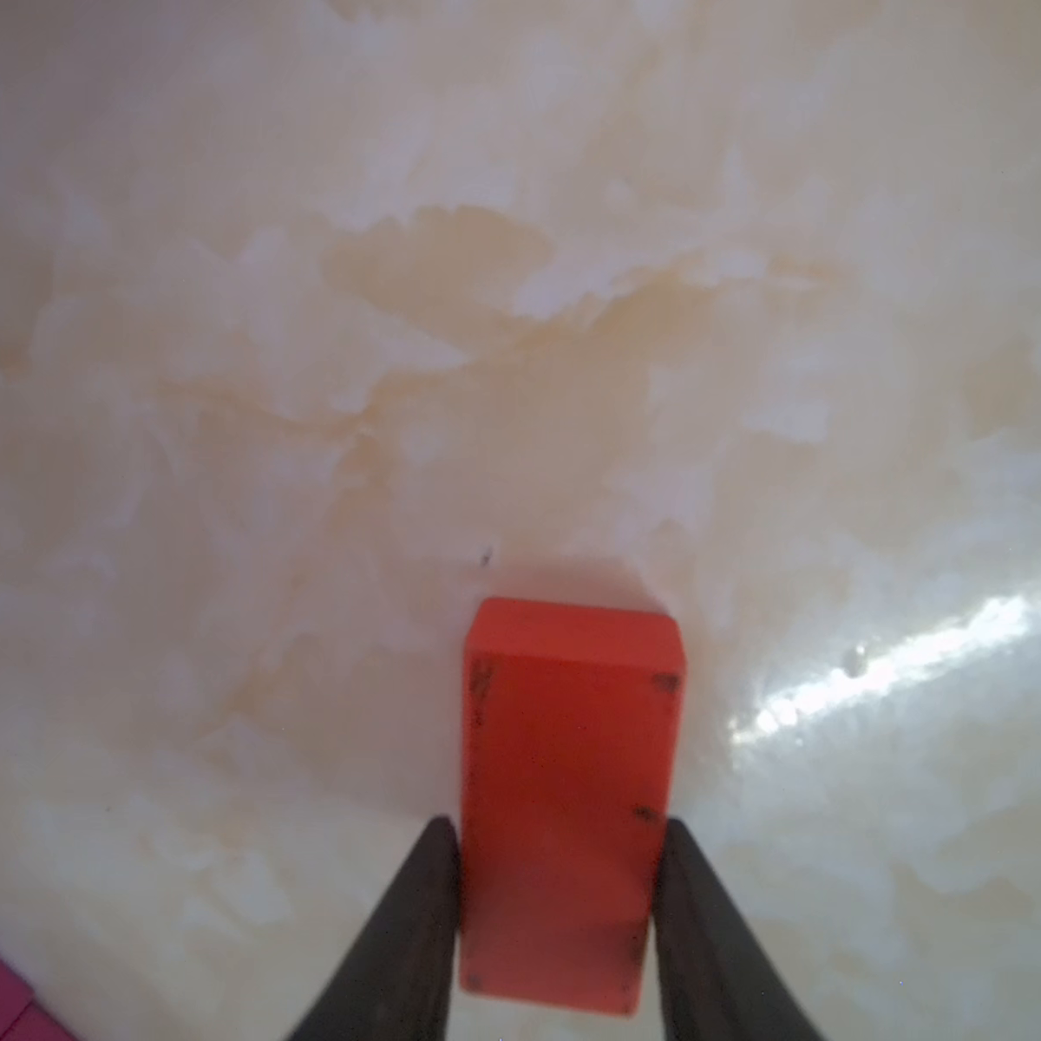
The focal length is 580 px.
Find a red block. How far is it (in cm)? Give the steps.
Position in the image: (570, 674)
Edges: (463, 795), (665, 817)
Span in the image = sqrt((665 - 463)^2 + (817 - 795)^2) = 203 px
Physical span: about 2.8 cm
Depth = focal length * physical span / span in the image = 580 * 2.8 / 203 = 8.0 cm
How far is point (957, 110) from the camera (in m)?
0.07
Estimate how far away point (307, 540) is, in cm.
8.8
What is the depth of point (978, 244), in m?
0.07
